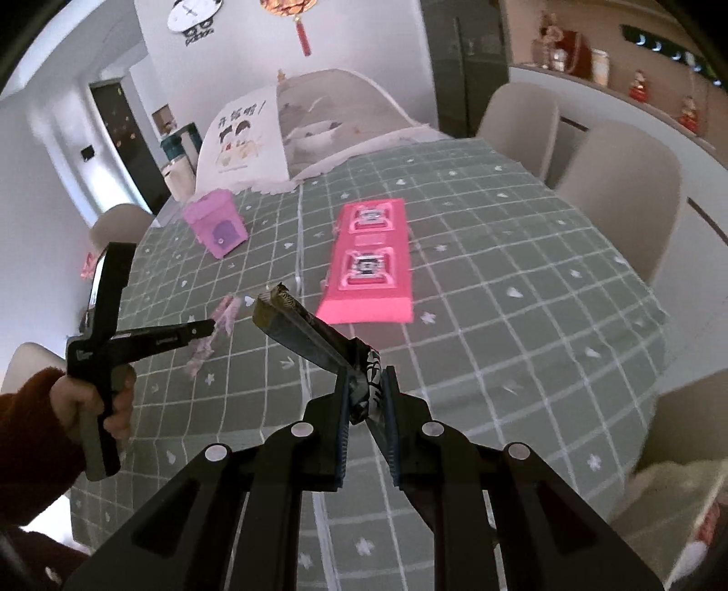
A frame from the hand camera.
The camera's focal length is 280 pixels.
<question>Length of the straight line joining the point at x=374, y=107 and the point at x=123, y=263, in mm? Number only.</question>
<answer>699</answer>
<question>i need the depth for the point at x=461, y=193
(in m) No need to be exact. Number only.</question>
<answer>0.41</answer>
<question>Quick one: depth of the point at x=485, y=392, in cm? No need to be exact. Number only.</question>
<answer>21</answer>
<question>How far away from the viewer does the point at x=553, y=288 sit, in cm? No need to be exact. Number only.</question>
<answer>26</answer>
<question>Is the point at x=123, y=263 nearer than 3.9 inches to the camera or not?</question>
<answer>no</answer>
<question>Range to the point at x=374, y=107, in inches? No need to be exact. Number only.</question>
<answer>24</answer>
